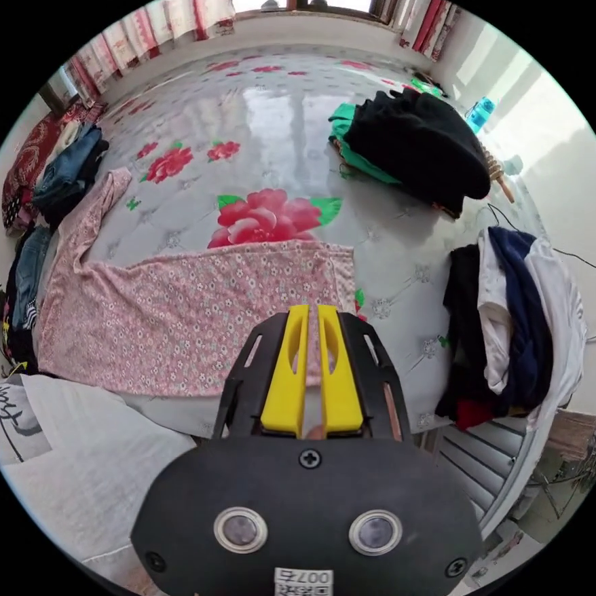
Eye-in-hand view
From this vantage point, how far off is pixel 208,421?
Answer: It's about 246 millimetres away.
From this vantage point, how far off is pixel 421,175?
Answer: It's about 257 millimetres away.
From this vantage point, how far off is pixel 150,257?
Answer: It's about 297 millimetres away.
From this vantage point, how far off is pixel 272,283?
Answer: It's about 286 millimetres away.
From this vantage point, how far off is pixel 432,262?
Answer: It's about 298 millimetres away.
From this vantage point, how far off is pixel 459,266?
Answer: It's about 256 millimetres away.
